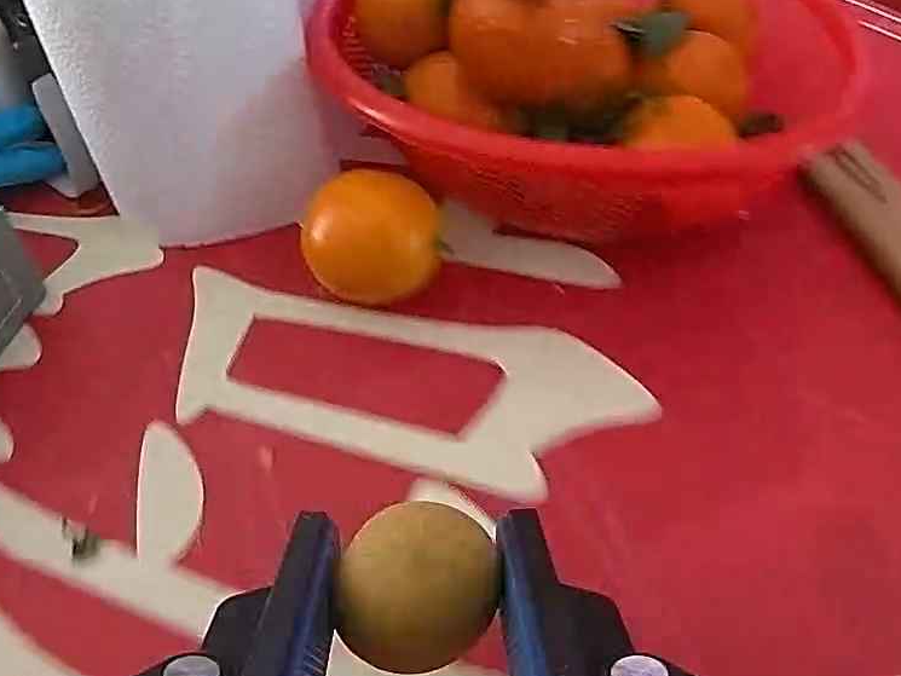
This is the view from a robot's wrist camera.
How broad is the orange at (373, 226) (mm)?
about 35mm
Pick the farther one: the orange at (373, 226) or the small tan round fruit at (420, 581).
the orange
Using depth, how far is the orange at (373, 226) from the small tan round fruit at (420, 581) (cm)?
about 10.2cm
